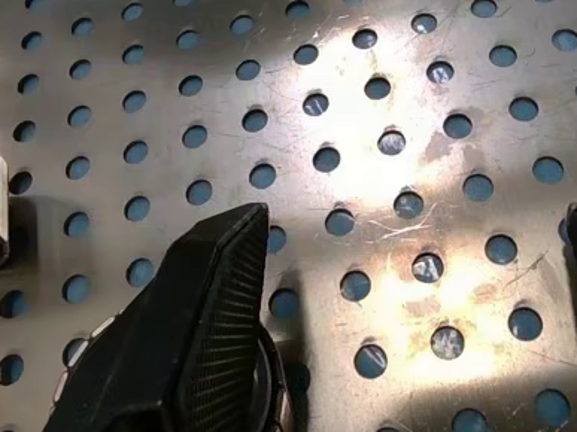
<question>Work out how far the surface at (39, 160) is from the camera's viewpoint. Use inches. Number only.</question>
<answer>5.7</answer>
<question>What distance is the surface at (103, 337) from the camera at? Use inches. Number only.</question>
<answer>2.8</answer>
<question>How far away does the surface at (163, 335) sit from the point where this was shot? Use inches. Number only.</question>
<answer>2.7</answer>
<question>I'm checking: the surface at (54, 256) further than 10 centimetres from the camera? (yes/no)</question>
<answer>Yes</answer>
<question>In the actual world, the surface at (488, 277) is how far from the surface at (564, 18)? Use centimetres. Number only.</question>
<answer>6.5</answer>
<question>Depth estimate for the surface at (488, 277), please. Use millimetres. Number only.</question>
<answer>109</answer>
